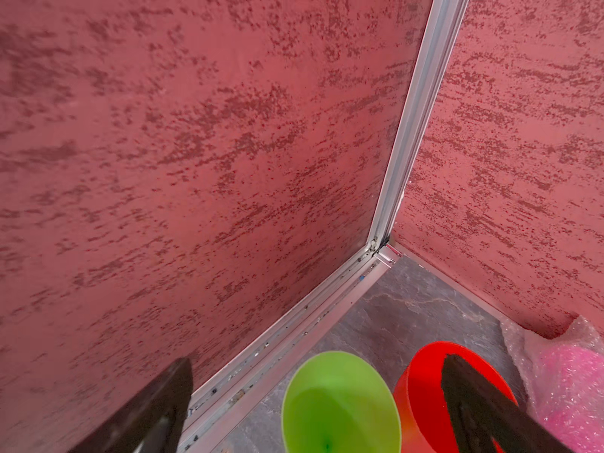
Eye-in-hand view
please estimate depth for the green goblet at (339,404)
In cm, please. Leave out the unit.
23.9
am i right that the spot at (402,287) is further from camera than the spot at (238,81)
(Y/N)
Y
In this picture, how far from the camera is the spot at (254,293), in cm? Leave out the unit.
35.1
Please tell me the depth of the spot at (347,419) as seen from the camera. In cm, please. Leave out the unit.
23.7
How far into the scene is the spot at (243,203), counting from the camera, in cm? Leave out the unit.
25.4
